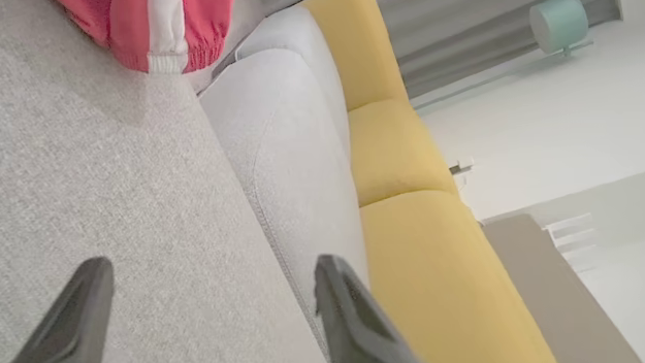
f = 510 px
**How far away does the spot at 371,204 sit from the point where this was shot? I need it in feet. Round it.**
6

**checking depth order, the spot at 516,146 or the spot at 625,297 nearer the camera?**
spot at 625,297

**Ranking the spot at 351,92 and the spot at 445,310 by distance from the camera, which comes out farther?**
spot at 351,92

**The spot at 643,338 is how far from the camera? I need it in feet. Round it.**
6

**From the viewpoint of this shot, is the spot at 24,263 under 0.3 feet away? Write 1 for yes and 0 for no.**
0

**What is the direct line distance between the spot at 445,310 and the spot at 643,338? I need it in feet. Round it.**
3

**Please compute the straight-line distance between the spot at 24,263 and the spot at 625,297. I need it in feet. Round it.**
7

